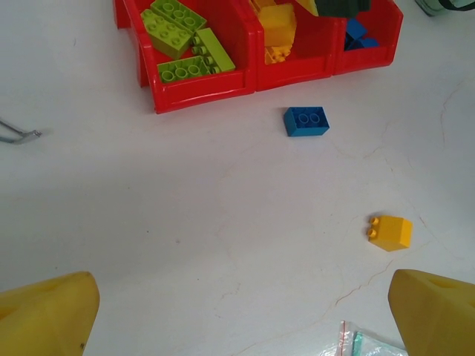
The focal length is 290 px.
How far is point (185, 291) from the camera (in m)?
0.265
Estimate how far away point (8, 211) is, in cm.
24.9
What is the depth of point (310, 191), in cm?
34.1
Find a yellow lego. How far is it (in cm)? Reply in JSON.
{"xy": [390, 231], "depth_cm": 32.5}
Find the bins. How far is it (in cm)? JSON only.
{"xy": [203, 95], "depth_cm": 30.8}
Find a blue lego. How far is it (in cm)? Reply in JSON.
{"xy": [306, 121], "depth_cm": 35.3}
